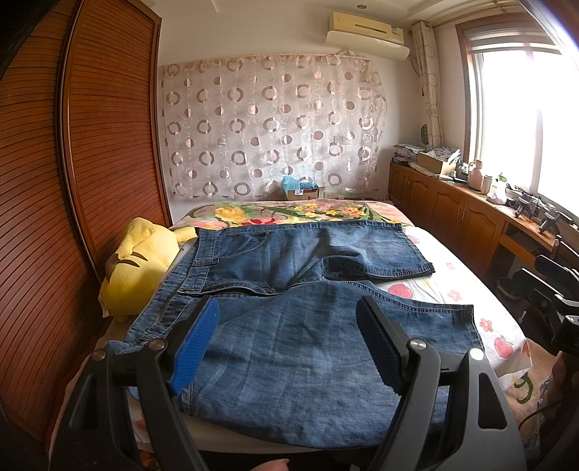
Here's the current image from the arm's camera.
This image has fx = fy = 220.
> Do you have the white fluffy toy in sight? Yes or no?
no
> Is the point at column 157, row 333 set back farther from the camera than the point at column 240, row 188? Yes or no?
no
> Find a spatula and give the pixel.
no spatula visible
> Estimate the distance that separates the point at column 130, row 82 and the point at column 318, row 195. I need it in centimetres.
176.9
